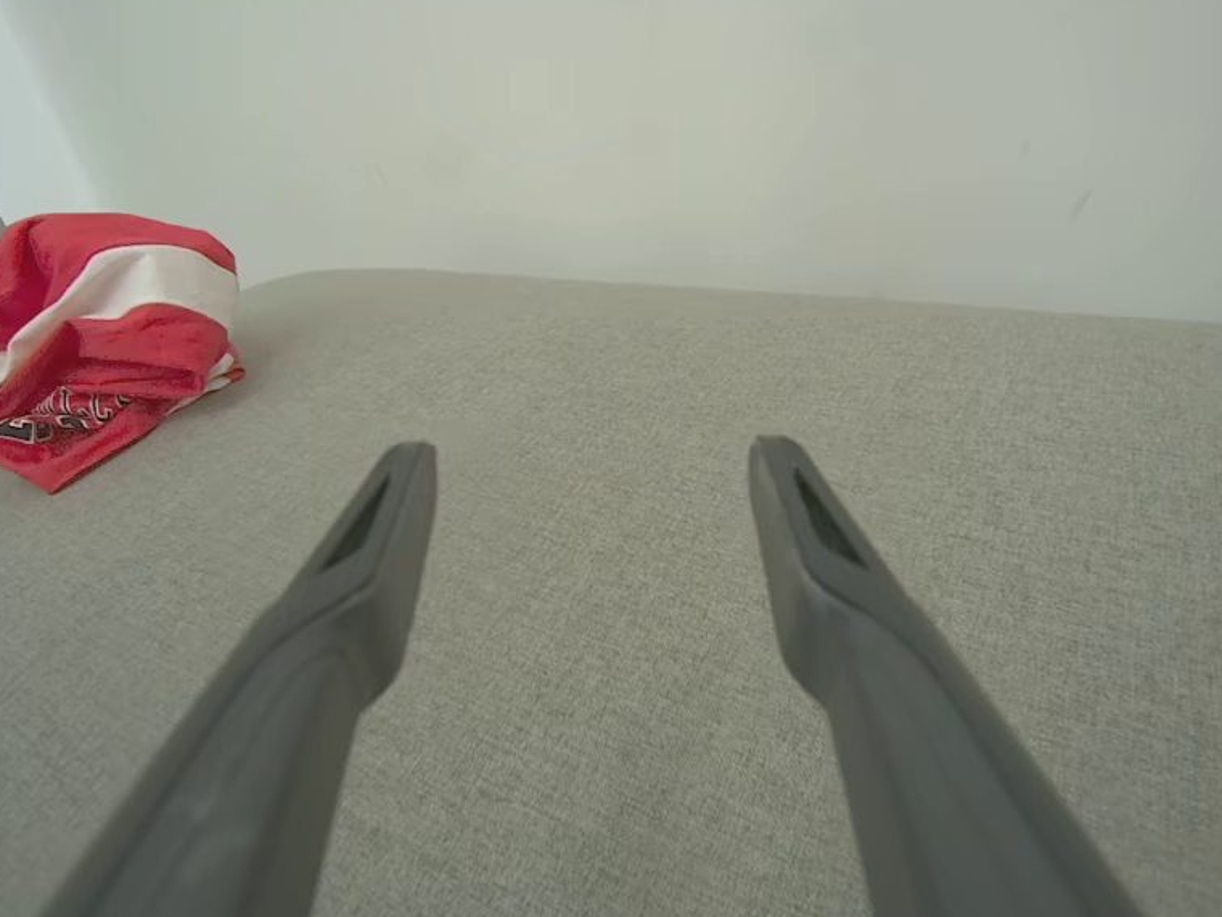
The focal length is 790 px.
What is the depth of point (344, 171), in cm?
77.5
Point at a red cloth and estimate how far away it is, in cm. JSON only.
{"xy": [73, 322], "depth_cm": 36.8}
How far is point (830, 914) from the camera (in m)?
0.152
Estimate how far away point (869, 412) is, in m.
0.287
